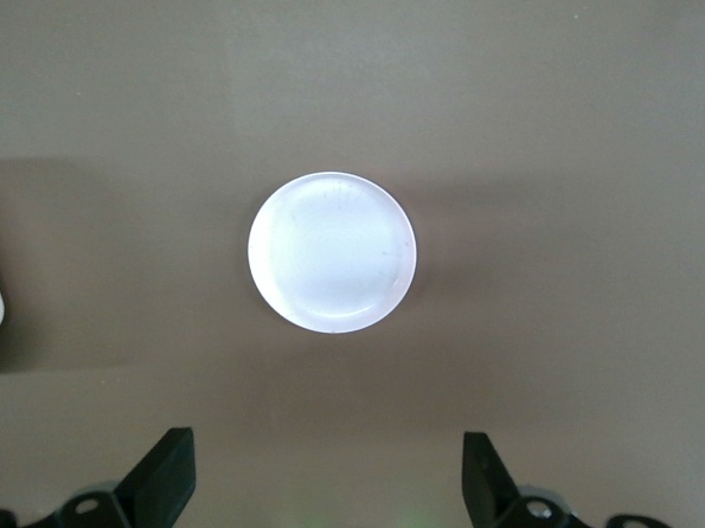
Input: Teleop check: in the wrist view, should I jog up or down to line up with the pink plate seen at [333, 253], and how far? In centimetres, please. A rough figure will do.
Output: 4 up
Input: Work out how far the pink plate seen at [333, 253] is from the camera's viewpoint. In centimetres, please. A rough figure will do.
Output: 52
